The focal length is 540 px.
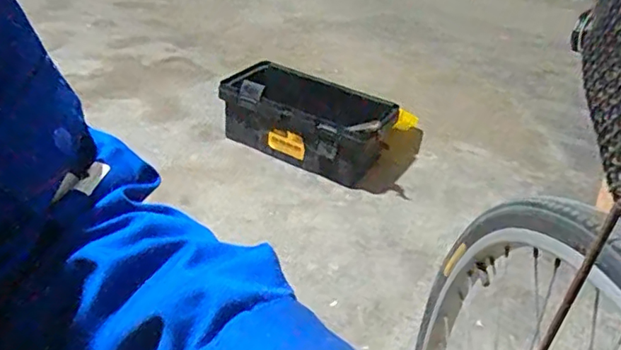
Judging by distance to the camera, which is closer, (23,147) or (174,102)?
(23,147)

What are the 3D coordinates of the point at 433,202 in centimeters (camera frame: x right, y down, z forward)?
(31.0, 6.9, 135.3)

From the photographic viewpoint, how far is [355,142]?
4.260ft

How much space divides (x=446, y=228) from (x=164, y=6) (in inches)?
74.48

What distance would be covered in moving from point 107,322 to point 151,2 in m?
2.58

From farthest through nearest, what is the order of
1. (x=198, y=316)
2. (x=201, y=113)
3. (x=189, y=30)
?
1. (x=189, y=30)
2. (x=201, y=113)
3. (x=198, y=316)

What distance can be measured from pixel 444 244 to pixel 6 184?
1.04 metres

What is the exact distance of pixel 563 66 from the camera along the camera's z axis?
212.9cm

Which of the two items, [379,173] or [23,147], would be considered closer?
[23,147]

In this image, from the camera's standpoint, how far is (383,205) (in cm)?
131.5

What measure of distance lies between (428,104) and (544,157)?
0.43 meters

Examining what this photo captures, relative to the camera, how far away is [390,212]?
4.256ft

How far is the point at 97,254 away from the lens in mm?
285

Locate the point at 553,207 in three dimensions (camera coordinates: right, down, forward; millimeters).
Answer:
(175, 23, 386)

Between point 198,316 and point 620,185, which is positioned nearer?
point 620,185

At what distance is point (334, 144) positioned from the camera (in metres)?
1.32

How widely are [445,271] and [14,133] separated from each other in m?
0.45

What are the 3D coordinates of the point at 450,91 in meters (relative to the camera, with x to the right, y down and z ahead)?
(0.512, -0.307, 1.965)

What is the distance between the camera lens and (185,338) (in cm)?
23.9

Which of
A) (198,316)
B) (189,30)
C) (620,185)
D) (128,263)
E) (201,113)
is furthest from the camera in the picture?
(189,30)

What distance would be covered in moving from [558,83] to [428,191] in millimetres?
1030

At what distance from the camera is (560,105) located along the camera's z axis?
187.6 cm

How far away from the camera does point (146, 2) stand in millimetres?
2609
